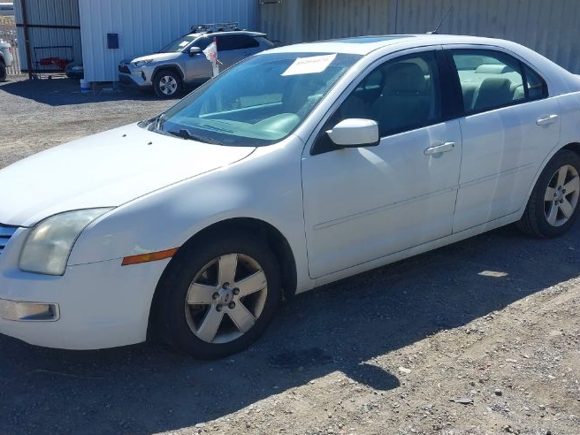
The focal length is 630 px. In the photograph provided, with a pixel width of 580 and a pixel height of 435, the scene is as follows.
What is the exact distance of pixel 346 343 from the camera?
369cm

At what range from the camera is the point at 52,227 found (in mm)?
3055

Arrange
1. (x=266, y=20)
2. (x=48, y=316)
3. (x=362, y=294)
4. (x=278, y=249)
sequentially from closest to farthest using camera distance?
(x=48, y=316)
(x=278, y=249)
(x=362, y=294)
(x=266, y=20)

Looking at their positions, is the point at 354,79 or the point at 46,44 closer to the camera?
the point at 354,79

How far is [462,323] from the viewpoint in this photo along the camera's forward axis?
12.9ft

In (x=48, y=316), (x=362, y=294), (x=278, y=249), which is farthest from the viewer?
(x=362, y=294)

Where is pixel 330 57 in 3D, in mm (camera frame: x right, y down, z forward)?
(264, -1055, 4167)

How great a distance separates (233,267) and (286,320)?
0.74 metres

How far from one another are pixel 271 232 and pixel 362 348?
85 centimetres

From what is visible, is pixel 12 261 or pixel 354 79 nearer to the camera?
pixel 12 261

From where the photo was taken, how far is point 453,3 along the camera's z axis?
15.7 metres

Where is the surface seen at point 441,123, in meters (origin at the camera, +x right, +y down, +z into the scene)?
(1.01, -0.63, 4.24)

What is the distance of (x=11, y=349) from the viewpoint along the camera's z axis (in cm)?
360

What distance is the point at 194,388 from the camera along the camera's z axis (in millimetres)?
3227

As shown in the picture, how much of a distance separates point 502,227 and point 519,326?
1.86 meters

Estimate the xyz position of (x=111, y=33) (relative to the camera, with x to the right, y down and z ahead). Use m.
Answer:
(-5.22, -5.40, 18.36)

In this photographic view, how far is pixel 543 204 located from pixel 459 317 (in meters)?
1.60

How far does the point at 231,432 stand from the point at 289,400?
37 centimetres

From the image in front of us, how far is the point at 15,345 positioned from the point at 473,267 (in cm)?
320

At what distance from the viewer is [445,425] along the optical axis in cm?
294

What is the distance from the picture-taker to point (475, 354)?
11.7 ft

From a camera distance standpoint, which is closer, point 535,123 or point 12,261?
point 12,261

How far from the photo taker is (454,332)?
382 cm
